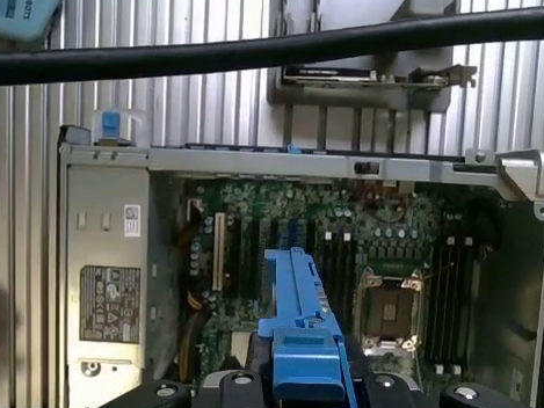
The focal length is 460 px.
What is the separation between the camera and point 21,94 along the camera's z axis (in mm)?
522

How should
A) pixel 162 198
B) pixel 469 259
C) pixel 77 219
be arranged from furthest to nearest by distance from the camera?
pixel 469 259 → pixel 162 198 → pixel 77 219

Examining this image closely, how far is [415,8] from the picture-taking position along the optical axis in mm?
381

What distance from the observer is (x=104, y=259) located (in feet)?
1.210

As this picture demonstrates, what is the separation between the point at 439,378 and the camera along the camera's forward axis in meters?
0.525

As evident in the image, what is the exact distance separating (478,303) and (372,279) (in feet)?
0.399

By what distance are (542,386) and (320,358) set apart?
1.176ft

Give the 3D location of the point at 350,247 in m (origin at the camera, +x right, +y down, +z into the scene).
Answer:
(0.089, 0.049, 0.516)

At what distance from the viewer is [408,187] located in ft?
1.597

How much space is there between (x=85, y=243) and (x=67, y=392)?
129 mm

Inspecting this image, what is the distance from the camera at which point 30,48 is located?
0.522m

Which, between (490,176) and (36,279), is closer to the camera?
(490,176)

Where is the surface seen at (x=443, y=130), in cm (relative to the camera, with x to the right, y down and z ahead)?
(19.9, -8.5, 53.2)

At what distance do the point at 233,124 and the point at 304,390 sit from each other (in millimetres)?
445

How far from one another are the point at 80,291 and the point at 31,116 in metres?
0.261

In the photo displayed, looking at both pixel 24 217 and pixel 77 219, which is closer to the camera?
pixel 77 219

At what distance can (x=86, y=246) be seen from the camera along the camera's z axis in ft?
1.208

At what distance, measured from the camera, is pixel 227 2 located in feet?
1.712

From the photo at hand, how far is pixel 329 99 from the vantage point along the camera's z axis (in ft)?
1.724

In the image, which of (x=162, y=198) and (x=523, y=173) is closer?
(x=523, y=173)

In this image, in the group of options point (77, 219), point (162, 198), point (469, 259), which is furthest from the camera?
point (469, 259)

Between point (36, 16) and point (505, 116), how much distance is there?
53.3cm

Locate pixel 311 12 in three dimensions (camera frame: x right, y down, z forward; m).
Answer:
(0.044, -0.213, 0.513)
